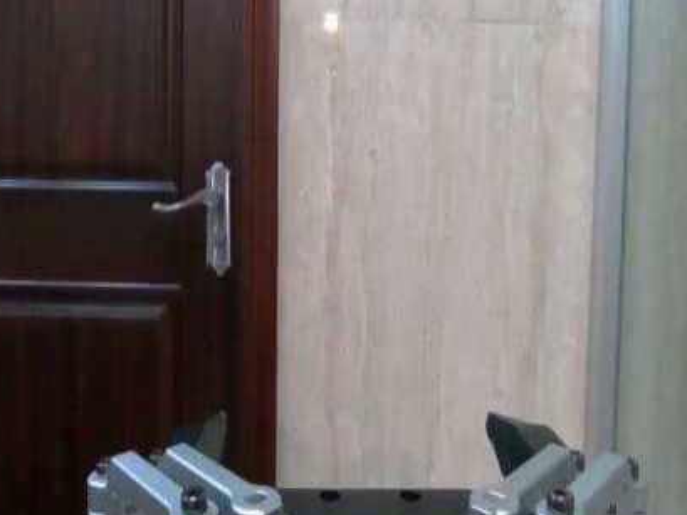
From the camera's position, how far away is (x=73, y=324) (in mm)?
962

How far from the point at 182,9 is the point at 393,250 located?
0.486 metres

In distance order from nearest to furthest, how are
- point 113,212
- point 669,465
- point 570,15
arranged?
point 669,465
point 570,15
point 113,212

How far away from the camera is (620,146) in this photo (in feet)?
2.683

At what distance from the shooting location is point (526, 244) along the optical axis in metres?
0.862

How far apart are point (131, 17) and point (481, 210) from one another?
0.646 meters

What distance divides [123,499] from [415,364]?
751 millimetres

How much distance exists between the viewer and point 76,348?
965 mm

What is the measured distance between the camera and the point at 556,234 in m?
0.860

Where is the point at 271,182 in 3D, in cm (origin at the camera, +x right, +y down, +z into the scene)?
(-11.1, -8.8, 83.7)

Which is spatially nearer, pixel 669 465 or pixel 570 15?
pixel 669 465

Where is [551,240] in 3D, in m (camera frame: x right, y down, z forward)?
(0.328, -0.020, 0.861)

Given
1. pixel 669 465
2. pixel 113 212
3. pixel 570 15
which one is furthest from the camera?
pixel 113 212

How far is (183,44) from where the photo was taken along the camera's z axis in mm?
939

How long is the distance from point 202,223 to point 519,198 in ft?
1.754

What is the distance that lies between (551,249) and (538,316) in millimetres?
82

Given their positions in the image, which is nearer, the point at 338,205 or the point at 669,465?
the point at 669,465

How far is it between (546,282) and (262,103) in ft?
1.614

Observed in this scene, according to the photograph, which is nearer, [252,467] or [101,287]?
[252,467]

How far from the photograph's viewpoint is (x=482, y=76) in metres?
0.847

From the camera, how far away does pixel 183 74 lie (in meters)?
0.942

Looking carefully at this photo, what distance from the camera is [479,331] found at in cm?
86.9

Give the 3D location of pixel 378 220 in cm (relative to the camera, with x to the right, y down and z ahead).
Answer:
(5.6, -4.4, 86.0)
